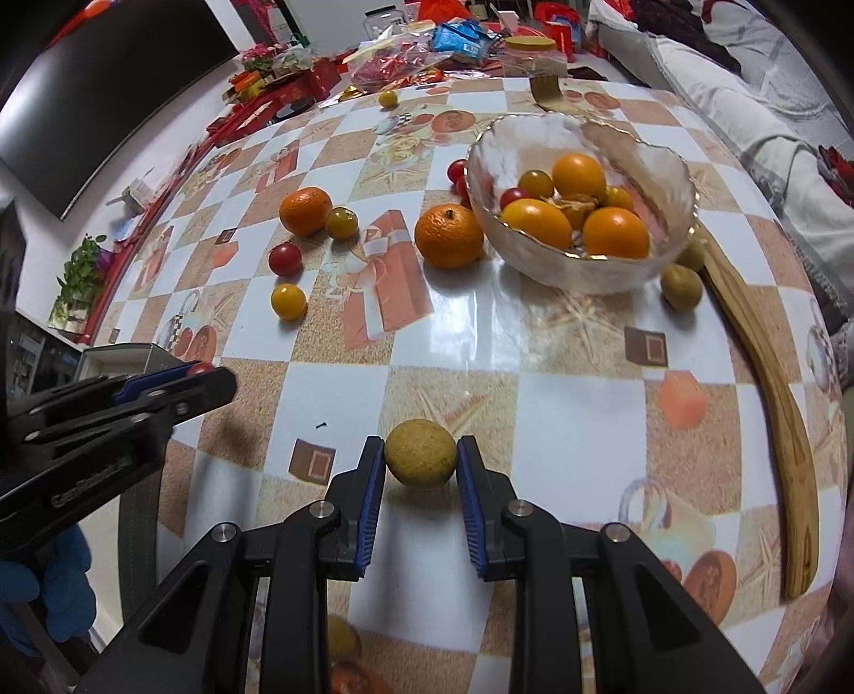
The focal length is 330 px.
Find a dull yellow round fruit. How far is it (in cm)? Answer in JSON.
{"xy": [420, 460], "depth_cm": 11.0}
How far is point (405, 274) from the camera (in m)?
0.183
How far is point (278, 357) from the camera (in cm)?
18.5
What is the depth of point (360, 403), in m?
0.159
